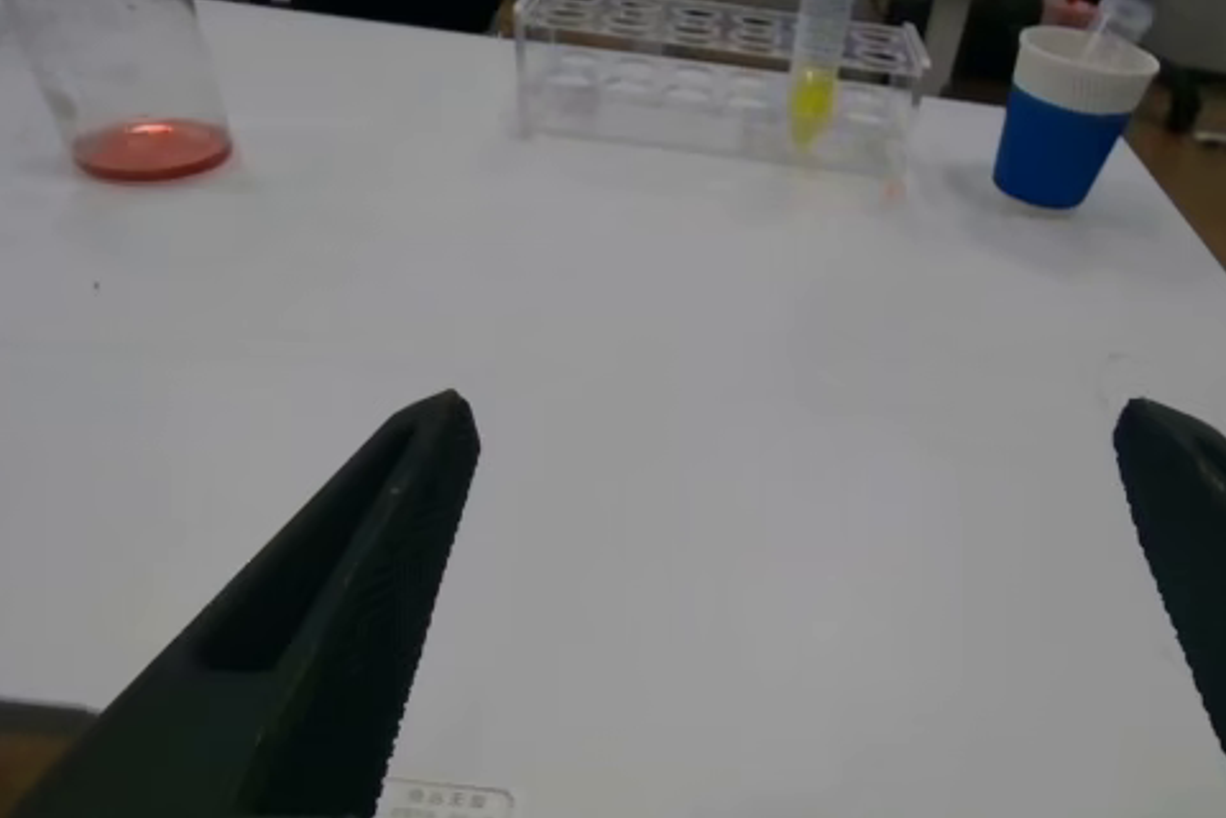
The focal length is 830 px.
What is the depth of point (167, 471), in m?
0.288
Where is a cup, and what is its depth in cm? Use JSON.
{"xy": [1084, 75], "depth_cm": 43.9}
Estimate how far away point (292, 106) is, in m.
0.503
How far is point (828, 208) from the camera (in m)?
0.484
